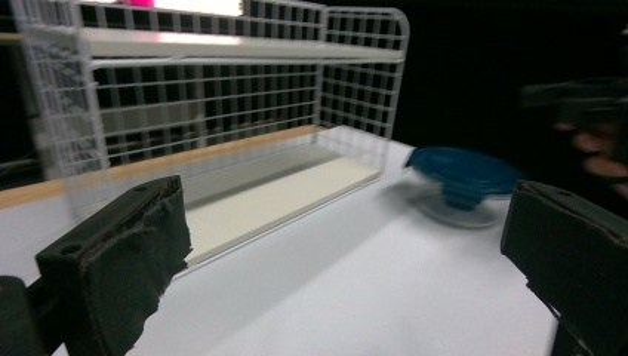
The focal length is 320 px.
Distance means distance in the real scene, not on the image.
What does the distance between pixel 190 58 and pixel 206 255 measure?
18.0 cm

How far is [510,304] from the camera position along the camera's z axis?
295 mm

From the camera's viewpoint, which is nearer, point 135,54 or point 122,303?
point 122,303

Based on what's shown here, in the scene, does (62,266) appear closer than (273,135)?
Yes

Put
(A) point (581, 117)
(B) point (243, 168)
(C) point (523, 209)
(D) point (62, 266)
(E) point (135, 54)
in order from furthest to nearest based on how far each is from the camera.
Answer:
1. (B) point (243, 168)
2. (A) point (581, 117)
3. (E) point (135, 54)
4. (C) point (523, 209)
5. (D) point (62, 266)

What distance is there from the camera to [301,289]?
292mm

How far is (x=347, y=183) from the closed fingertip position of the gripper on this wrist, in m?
0.36

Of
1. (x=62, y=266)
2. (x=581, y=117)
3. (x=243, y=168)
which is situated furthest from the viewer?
(x=243, y=168)

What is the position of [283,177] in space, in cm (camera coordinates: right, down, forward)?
(-4.2, 0.0, 47.4)

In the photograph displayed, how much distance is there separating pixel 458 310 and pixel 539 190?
24.4 cm

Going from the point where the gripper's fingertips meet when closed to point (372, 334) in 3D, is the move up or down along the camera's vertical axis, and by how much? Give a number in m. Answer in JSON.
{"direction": "down", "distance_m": 0.118}

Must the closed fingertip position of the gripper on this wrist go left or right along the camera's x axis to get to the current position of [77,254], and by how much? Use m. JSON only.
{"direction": "left", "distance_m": 0.051}

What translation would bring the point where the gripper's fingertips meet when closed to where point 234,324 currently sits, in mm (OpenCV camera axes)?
(-72, 109, 139)

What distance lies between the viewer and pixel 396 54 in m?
0.44

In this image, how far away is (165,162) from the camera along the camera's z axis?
50.3cm

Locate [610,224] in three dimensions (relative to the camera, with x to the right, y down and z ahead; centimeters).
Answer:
(6.0, 1.0, 6.4)

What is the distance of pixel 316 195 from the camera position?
43.4cm

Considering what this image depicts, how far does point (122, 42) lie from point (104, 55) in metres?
0.01

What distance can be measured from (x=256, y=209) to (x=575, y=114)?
1.221ft

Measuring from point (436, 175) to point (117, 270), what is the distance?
0.38 m

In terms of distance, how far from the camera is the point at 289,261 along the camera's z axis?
12.83 inches

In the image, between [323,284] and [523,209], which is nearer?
[523,209]

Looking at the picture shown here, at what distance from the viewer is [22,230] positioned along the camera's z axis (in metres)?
0.33

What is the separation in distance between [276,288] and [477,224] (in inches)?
11.14

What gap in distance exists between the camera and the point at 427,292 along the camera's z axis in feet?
0.99

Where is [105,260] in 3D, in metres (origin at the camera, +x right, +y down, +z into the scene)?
(-0.038, 0.015, 0.059)

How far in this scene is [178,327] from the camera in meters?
0.24
